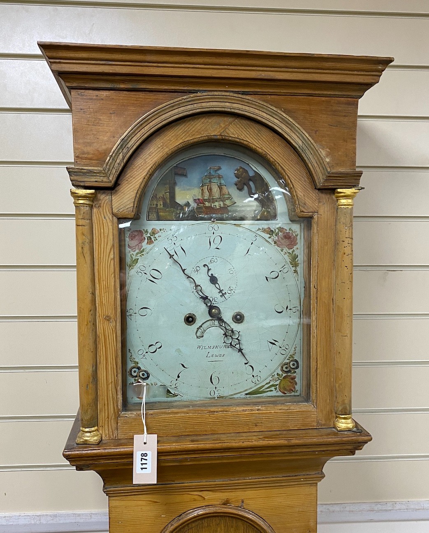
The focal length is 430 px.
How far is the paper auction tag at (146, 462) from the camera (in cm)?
96.4
